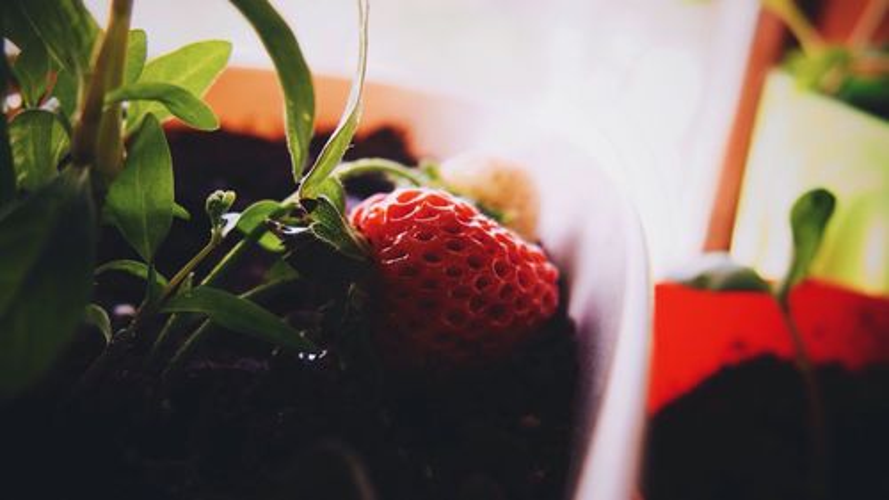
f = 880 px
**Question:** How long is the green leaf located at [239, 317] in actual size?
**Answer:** The actual length of the green leaf located at [239, 317] is close to 2.2 cm.

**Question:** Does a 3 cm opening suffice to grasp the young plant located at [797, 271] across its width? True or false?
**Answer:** true

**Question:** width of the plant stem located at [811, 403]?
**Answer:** The true width of the plant stem located at [811, 403] is 0.3 cm.

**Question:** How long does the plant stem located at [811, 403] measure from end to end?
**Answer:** The estimated length of the plant stem located at [811, 403] is 4.6 cm.

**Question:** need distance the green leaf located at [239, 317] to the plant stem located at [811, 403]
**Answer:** distance from the green leaf located at [239, 317] to the plant stem located at [811, 403] is roughly 13.6 cm

